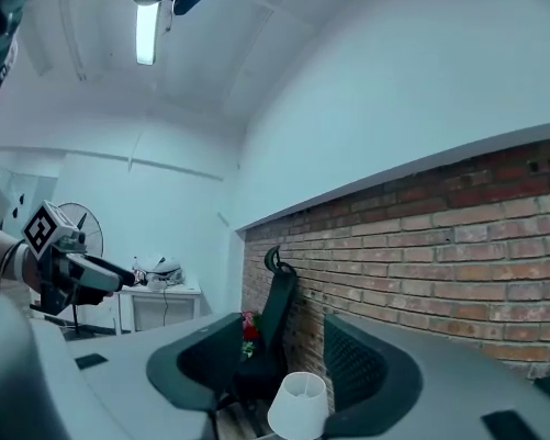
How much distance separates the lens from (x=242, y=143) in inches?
101.29

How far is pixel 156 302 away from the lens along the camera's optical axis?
126.4 centimetres

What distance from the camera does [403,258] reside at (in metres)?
0.523

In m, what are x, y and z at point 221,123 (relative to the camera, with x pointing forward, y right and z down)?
(2.462, -0.869, -1.561)

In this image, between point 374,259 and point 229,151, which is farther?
point 229,151

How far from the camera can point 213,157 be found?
7.574ft

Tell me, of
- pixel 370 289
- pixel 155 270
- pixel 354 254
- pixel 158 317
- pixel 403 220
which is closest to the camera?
pixel 403 220

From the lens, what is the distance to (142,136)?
1.865 metres

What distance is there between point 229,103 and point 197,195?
148.2cm

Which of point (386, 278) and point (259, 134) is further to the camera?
point (259, 134)

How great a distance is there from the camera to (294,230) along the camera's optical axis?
120.8 cm

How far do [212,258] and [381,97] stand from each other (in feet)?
7.180

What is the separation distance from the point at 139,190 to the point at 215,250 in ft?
4.094

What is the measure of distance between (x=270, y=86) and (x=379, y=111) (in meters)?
1.976

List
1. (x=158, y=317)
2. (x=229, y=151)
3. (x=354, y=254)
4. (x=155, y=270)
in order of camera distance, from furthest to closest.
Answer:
(x=229, y=151) → (x=158, y=317) → (x=155, y=270) → (x=354, y=254)

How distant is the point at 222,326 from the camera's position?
0.075 meters

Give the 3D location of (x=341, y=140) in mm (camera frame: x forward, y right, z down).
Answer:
(730, 315, -383)

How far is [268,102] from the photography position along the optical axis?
1.904 m

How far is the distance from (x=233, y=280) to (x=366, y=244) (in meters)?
1.793

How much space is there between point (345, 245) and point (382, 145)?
1.596 feet

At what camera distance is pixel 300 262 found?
1080 millimetres

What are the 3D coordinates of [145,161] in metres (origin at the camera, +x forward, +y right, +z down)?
(1.857, -1.700, -0.787)

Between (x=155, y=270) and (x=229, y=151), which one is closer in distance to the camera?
(x=155, y=270)
